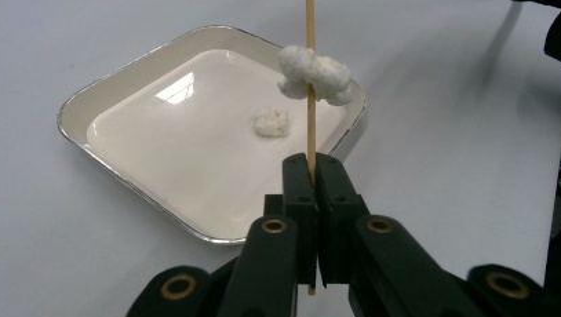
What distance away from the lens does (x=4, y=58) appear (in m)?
0.23

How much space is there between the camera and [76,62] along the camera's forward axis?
23.1 centimetres

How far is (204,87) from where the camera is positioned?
220 millimetres

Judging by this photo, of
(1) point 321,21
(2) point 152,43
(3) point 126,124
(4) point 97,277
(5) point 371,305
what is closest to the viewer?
(5) point 371,305

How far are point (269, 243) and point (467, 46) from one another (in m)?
0.32

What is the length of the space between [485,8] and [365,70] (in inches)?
8.54

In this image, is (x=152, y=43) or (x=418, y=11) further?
(x=418, y=11)

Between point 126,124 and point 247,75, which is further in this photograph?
point 247,75

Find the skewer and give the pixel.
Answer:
(312, 124)

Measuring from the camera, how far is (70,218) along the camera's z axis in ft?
0.50

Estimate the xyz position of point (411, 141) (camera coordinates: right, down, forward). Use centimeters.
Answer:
(9.0, -1.2, 20.6)

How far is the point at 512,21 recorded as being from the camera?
333 mm

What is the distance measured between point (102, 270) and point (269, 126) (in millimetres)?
116

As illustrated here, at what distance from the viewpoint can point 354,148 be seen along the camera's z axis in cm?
19.7

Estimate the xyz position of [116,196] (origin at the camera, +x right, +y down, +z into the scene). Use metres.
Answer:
(-0.089, 0.021, 0.161)

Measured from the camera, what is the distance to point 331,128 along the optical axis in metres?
0.20

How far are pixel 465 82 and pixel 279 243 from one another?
0.860ft

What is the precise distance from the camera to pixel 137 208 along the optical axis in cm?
15.7
